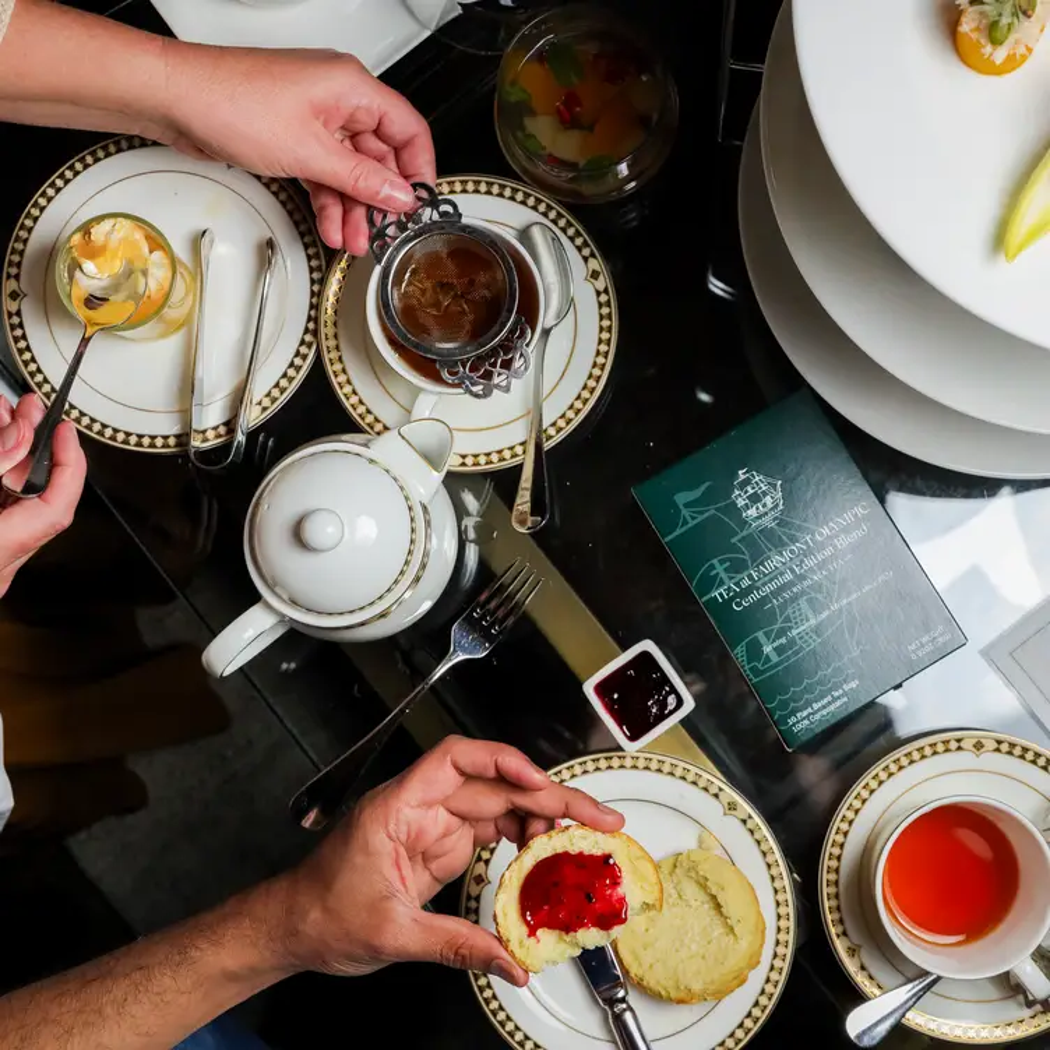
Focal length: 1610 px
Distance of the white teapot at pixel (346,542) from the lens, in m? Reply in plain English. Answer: Looking through the camera, the white teapot at pixel (346,542) is about 0.723 metres away.
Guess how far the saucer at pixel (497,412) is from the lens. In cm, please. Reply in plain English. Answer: Along the camera's viewing axis, the saucer at pixel (497,412) is 79.9 centimetres out.
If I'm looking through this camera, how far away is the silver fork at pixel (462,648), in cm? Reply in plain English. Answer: The camera is separated from the silver fork at pixel (462,648) by 80.7 centimetres.
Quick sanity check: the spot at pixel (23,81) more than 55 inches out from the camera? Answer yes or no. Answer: No
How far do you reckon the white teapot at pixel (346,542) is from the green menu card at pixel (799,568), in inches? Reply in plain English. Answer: Taking depth into account, the white teapot at pixel (346,542) and the green menu card at pixel (799,568) are 9.0 inches apart.
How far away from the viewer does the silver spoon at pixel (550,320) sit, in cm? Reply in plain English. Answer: The silver spoon at pixel (550,320) lies at roughly 78.3 centimetres from the camera.
